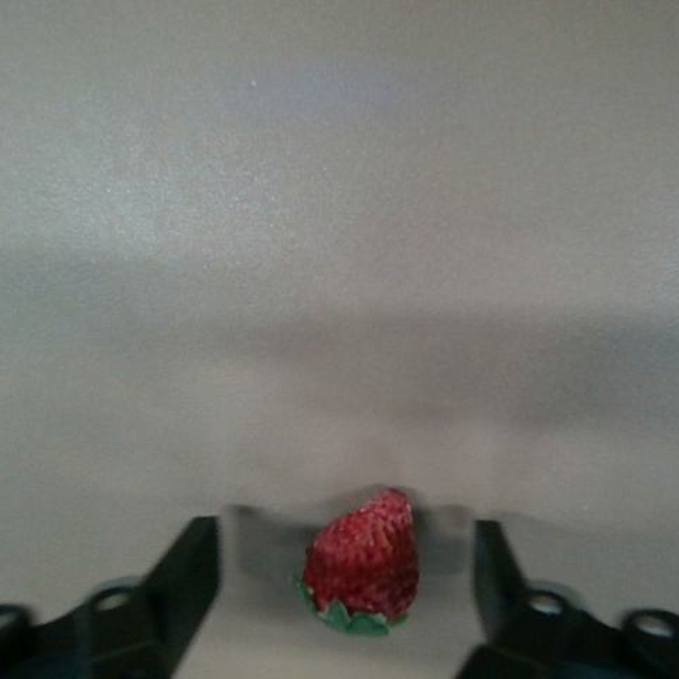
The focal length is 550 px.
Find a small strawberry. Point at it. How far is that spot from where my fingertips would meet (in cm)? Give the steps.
Where the fingertips would meet: at (350, 541), depth ≈ 16.4 cm
Small strawberry: at (357, 583), depth ≈ 14.0 cm
Forward = object depth - fingertip depth = 14.0 - 16.4 = -2.4 cm
Right of the fingertips ≈ 0.3 cm
Down from the fingertips ≈ 0.3 cm
Straight-line distance = sqrt(forward^2 + right^2 + down^2) = sqrt((-2.4)^2 + 0.3^2 + 0.3^2) = 2.4 cm
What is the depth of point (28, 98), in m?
0.148
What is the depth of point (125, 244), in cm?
15.3
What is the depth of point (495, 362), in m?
0.152
